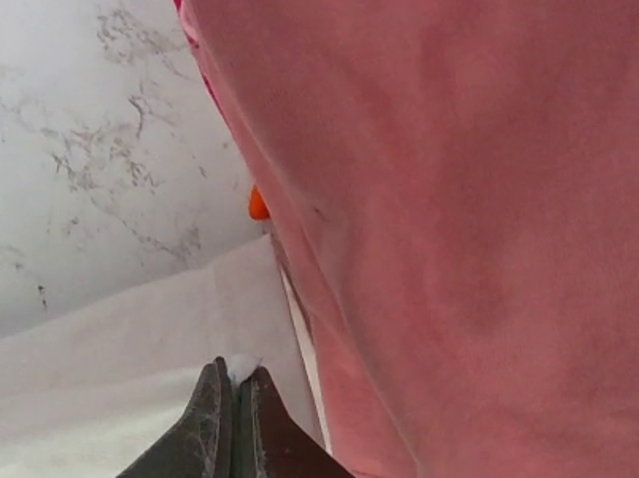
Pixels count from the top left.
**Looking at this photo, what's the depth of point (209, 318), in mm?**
Around 226 mm.

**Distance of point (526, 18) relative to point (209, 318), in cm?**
Roughly 14 cm in a straight line.

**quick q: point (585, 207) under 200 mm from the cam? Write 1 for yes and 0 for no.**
1

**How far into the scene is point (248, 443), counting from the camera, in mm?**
Somewhere near 93 mm.

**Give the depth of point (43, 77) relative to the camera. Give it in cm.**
It's about 22 cm away.

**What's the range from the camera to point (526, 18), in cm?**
It's 13 cm away.

